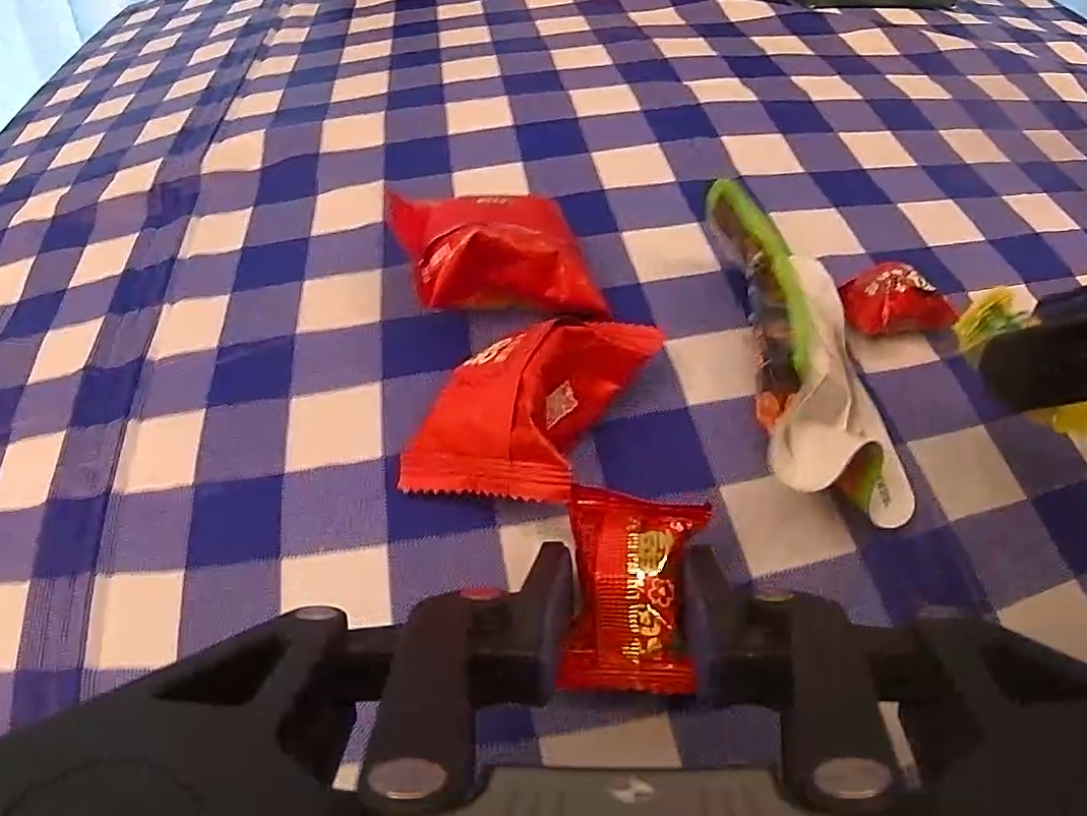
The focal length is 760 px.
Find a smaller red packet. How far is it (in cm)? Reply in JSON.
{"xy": [625, 644], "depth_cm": 14.6}
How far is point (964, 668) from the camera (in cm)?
7.6
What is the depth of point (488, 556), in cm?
17.9
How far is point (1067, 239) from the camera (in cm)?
27.8
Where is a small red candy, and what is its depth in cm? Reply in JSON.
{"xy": [484, 253], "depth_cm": 21.6}
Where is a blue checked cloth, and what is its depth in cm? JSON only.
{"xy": [156, 363], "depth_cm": 21.9}
